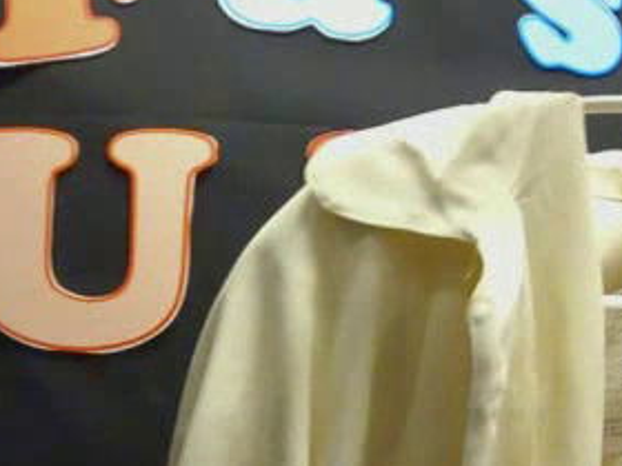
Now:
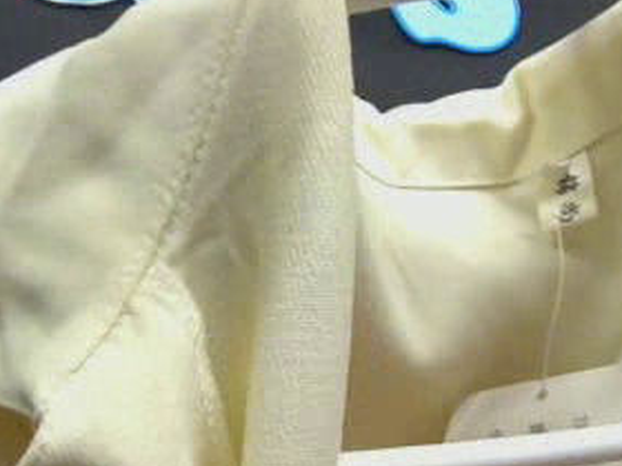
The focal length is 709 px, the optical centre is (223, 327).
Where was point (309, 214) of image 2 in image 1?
[582, 211]
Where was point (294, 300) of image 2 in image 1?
[579, 239]
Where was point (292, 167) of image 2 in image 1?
[576, 195]
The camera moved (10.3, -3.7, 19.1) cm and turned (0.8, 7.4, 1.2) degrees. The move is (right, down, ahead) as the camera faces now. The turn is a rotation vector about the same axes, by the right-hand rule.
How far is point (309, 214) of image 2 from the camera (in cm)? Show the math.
In image 1: (582, 211)
Lens distortion: too large to triangulate
Depth ≈ 9.9 cm
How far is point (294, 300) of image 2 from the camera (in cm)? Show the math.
In image 1: (579, 239)
Lens distortion: too large to triangulate
Depth ≈ 9.9 cm
